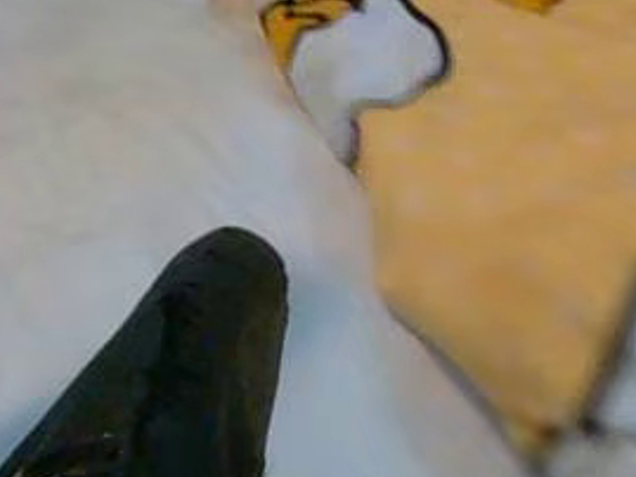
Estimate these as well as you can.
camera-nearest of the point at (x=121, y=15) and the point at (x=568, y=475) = the point at (x=568, y=475)
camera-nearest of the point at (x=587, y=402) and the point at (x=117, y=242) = the point at (x=587, y=402)
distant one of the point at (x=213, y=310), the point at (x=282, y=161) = the point at (x=282, y=161)
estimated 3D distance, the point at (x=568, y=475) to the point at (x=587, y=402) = 21 millimeters
